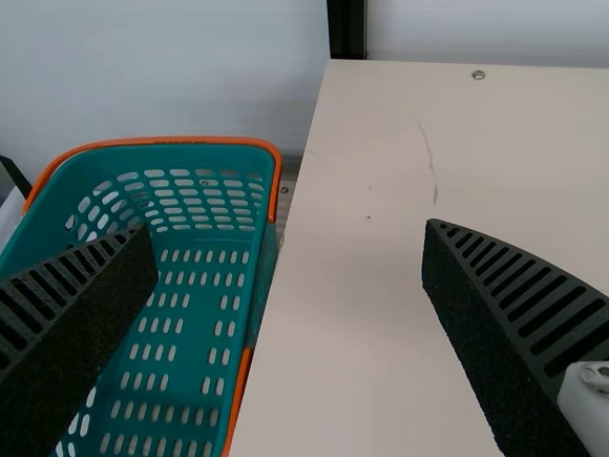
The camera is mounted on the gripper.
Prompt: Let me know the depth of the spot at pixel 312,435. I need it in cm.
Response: ~29.4 cm

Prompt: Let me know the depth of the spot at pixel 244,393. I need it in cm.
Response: ~31.4 cm

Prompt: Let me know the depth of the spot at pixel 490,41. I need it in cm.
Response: ~48.9 cm

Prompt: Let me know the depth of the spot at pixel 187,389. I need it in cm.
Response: ~46.0 cm

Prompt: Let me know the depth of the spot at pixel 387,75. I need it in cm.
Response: ~47.8 cm

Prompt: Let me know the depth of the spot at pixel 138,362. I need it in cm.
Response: ~47.9 cm

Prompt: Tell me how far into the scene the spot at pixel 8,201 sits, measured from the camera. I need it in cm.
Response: ~63.1 cm

